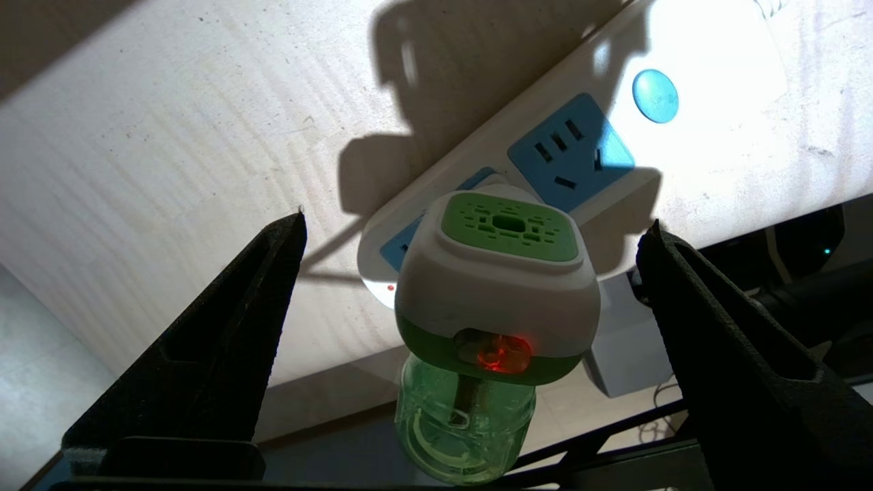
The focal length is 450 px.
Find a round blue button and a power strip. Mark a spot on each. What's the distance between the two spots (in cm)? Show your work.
Round blue button: pixel (656, 97), depth ≈ 14.7 cm
Power strip: pixel (674, 70), depth ≈ 14.4 cm
Difference in the image plane ≈ 0.9 cm
Depth difference = 14.7 - 14.4 = 0.3 cm
Total distance = √(difference in the image plane² + depth difference²) = √(0.9² + 0.3²) = 0.9 cm
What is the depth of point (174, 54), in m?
0.187
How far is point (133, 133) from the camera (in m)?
0.206
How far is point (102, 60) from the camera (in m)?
0.191
